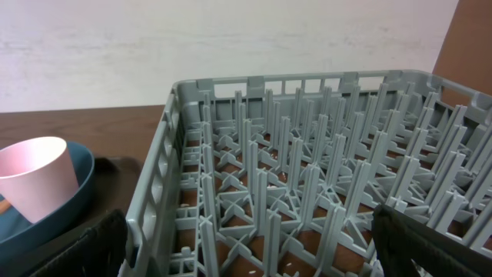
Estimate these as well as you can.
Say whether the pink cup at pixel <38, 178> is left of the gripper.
yes

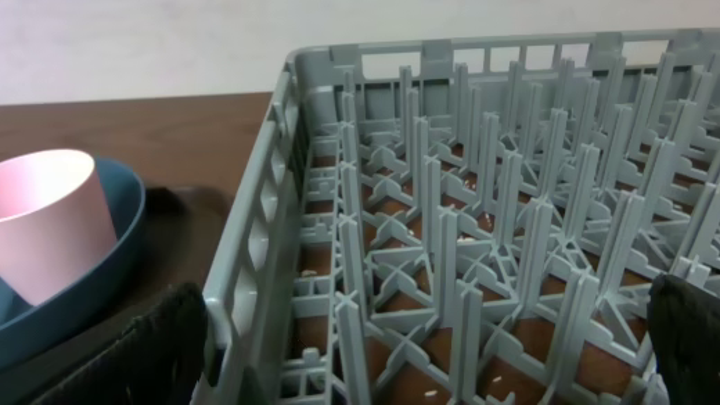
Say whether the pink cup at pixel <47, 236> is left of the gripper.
yes

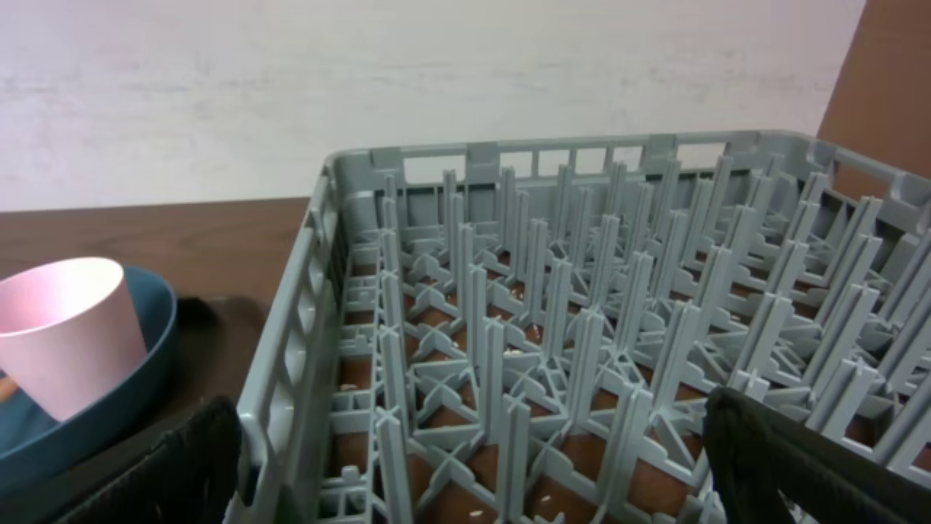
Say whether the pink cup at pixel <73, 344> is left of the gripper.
yes

